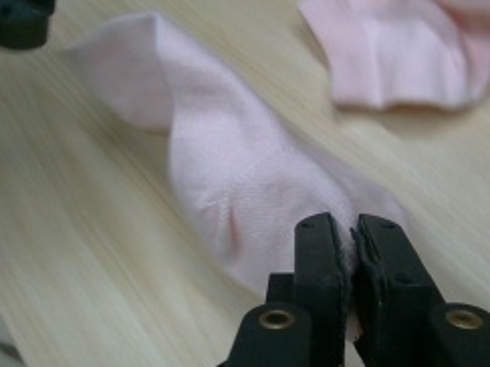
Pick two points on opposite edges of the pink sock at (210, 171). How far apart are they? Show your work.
Actual span ≈ 3.6 cm
Endpoints: (181, 209), (264, 104)
Span in the image = √((264 − 181)² + (209 − 104)²) = 134 px
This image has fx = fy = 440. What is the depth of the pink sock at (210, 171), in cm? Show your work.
Depth = focal length × actual span / span in the image = 440 × 3.6 / 134 = 11.8 cm
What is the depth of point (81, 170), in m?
0.20
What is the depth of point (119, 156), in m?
0.20
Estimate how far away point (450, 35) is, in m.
0.17
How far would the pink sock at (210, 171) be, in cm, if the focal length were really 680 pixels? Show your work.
Depth = focal length × actual span / span in the image = 680 × 3.6 / 134 = 18.3 cm
